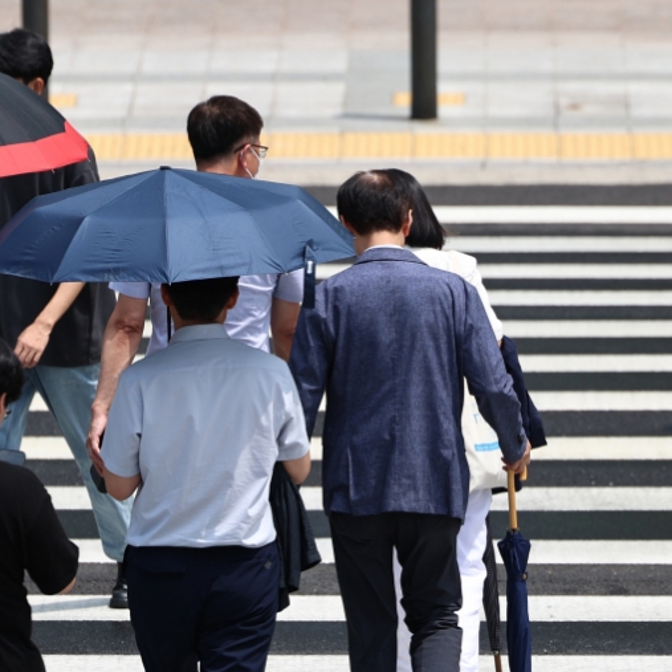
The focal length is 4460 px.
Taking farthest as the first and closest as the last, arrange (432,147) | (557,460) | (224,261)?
1. (432,147)
2. (557,460)
3. (224,261)

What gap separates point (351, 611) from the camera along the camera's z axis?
11.7 m

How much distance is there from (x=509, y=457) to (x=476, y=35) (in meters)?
23.1

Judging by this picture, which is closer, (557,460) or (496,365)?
(496,365)

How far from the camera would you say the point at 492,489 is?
12.4 metres

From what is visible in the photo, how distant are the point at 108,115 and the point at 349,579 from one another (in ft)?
61.1

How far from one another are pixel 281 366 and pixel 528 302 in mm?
12890

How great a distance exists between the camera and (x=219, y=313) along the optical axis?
10612 mm

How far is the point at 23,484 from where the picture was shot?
946 centimetres

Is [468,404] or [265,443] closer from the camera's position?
[265,443]

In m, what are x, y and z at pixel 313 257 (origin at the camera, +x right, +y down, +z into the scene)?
(-0.05, -0.19, 10.78)

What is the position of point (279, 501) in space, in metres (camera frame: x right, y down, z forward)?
(-0.15, 0.42, 11.36)

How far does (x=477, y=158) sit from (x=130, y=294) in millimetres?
16474

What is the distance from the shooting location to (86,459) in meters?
15.3

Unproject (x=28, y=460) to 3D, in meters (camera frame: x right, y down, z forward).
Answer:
(-1.30, 0.53, 18.91)

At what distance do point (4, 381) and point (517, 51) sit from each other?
24169 mm

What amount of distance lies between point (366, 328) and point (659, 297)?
40.9 ft

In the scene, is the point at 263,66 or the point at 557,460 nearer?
the point at 557,460

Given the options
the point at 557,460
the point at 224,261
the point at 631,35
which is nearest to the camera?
the point at 224,261

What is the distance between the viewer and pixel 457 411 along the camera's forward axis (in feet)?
37.9

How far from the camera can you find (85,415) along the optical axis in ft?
49.6

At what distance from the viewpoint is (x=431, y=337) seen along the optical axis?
11.4m

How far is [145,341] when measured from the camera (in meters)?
22.0
